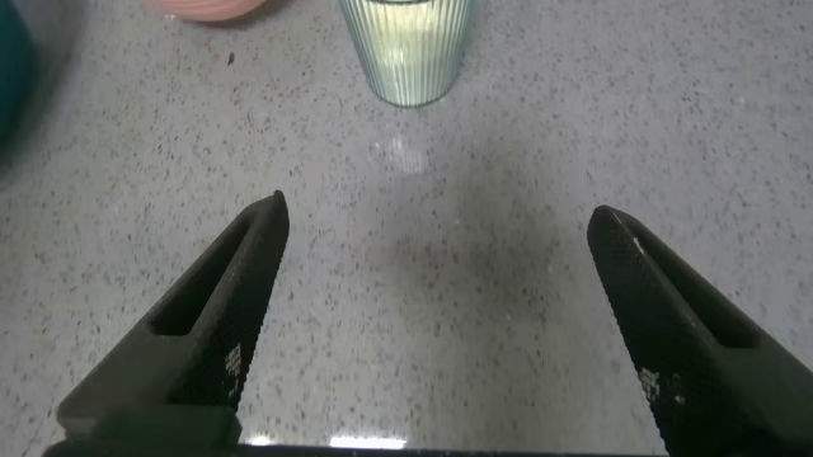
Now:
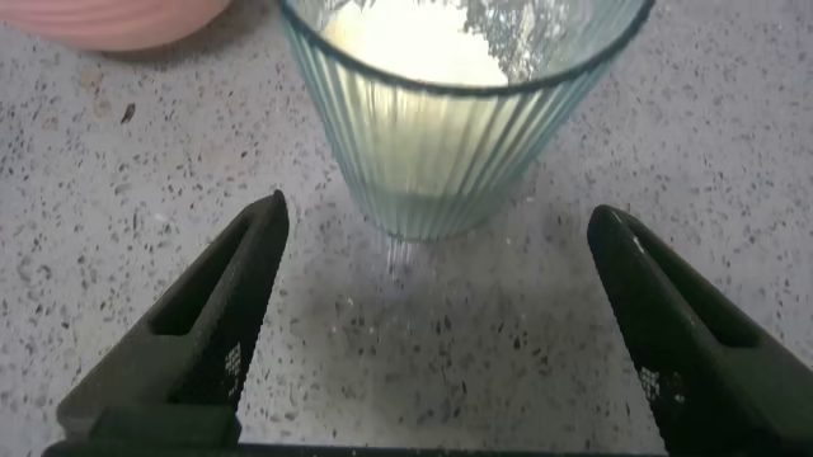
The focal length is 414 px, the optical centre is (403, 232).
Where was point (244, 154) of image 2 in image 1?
[304, 73]
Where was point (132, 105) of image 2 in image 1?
[232, 54]
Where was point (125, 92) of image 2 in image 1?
[226, 46]
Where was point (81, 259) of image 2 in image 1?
[225, 142]
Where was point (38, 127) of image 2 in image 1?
[182, 75]
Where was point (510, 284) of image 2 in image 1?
[467, 126]
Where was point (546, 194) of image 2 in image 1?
[487, 73]
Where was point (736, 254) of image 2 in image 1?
[603, 94]
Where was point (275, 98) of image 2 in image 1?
[316, 37]
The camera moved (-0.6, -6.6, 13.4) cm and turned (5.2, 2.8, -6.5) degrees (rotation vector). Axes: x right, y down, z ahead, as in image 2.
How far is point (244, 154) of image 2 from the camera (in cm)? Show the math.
In image 1: (304, 73)
Lens distortion: small
Corrected for the turn = (304, 73) rotated by (-5.2, -2.8, 6.5) degrees = (302, 102)
Parallax in x = 302 - 244 = 58 px
Pixels from centre = 302 - 403 = -101 px
Depth = (focal length * move right - pixels from centre * move ahead) / parallax = (414 * (-0.6) - (-101) * 13.4) / 58 = (-248.4 - (-1353.4)) / 58 = 1105 / 58 = 19.1 cm
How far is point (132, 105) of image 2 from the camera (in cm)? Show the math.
In image 1: (232, 54)
Lens distortion: small
Corrected for the turn = (232, 54) rotated by (-5.2, -2.8, 6.5) degrees = (234, 75)
Parallax in x = 234 - 132 = 102 px
Pixels from centre = 234 - 403 = -169 px
Depth = (focal length * move right - pixels from centre * move ahead) / parallax = (414 * (-0.6) - (-169) * 13.4) / 102 = (-248.4 - (-2264.6)) / 102 = 2016.2 / 102 = 19.8 cm
